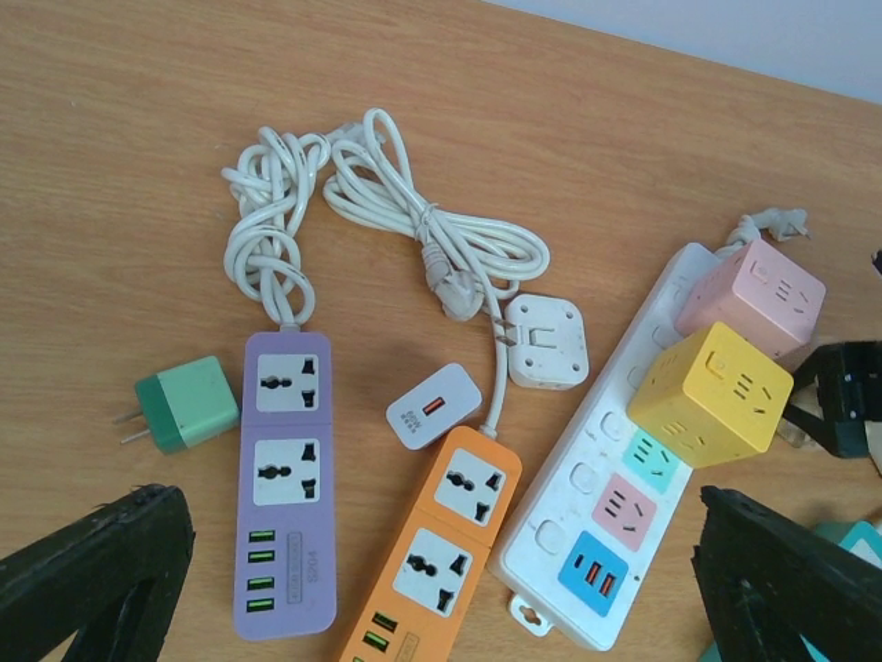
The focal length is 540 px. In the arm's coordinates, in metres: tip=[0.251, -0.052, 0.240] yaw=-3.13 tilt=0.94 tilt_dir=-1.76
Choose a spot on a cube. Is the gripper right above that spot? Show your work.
Cube: at (761, 293)
Spot straight below the gripper: (335, 567)
Gap right in the picture ≈ 0.247 m
Gap up in the picture ≈ 0.163 m
Picture right, in the arm's axes = (cos(yaw), sin(yaw)) = (cos(-3.13), sin(-3.13)) = (-1.000, -0.012)
Picture up, in the arm's axes = (-sin(yaw), cos(yaw)) = (0.012, -1.000)
Move = gap right · picture right + gap up · picture up = 0.247 · (-1.000, -0.012) + 0.163 · (0.012, -1.000) = (-0.245, -0.166) m
Goal = tip + move = (0.251, -0.052) + (-0.245, -0.166) = (0.006, -0.218) m
Distance to move = √((-0.245)² + (-0.166)²) = 0.296 m
Lined up (within 0.02 m)? 0.296 ≥ 0.02, so no
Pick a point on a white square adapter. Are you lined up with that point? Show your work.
White square adapter: at (436, 406)
Spot straight below the gripper: (335, 567)
Gap right in the picture ≈ 0.044 m
Gap up in the picture ≈ 0.080 m
Picture right, in the arm's axes = (cos(yaw), sin(yaw)) = (cos(-3.13), sin(-3.13)) = (-1.000, -0.012)
Picture up, in the arm's axes = (-sin(yaw), cos(yaw)) = (0.012, -1.000)
Move = gap right · picture right + gap up · picture up = 0.044 · (-1.000, -0.012) + 0.080 · (0.012, -1.000) = (-0.043, -0.081) m
Goal = tip + move = (0.251, -0.052) + (-0.043, -0.081) = (0.208, -0.133) m
Distance to move = √((-0.043)² + (-0.081)²) = 0.092 m
Lined up (within 0.02 m)? 0.092 ≥ 0.02, so no
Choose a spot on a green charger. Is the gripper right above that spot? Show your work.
Green charger: at (188, 403)
Spot straight below the gripper: (335, 567)
Gap right in the picture ≈ -0.086 m
Gap up in the picture ≈ 0.079 m
Picture right, in the arm's axes = (cos(yaw), sin(yaw)) = (cos(-3.13), sin(-3.13)) = (-1.000, -0.012)
Picture up, in the arm's axes = (-sin(yaw), cos(yaw)) = (0.012, -1.000)
Move = gap right · picture right + gap up · picture up = -0.086 · (-1.000, -0.012) + 0.079 · (0.012, -1.000) = (0.087, -0.078) m
Goal = tip + move = (0.251, -0.052) + (0.087, -0.078) = (0.338, -0.130) m
Distance to move = √(0.087² + (-0.078)²) = 0.117 m
Lined up (within 0.02 m)? 0.117 ≥ 0.02, so no
